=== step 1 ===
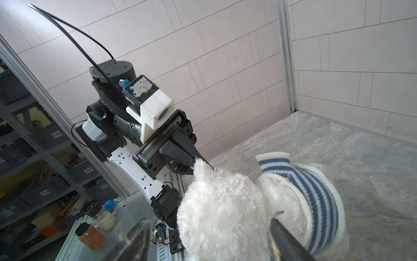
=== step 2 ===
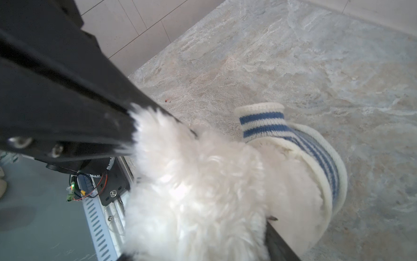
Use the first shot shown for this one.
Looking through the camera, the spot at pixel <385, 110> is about 55 cm away.
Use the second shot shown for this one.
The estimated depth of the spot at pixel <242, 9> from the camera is 58 cm.
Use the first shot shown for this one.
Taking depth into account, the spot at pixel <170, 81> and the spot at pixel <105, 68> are 50 cm apart.
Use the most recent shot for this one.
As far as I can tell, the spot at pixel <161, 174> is 6 cm from the camera.
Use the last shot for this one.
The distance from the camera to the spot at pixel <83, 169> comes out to 35 cm.
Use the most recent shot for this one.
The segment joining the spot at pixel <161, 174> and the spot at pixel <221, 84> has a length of 42 cm.
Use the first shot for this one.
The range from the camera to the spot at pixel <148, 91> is 17 cm.
